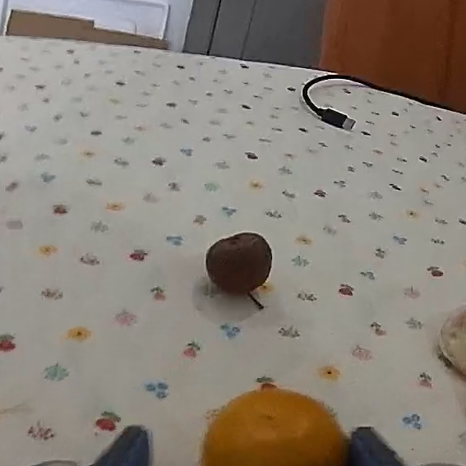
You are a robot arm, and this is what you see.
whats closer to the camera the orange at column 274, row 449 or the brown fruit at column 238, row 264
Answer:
I'd say the orange.
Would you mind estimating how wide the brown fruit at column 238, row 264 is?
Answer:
Around 2.5 centimeters across.
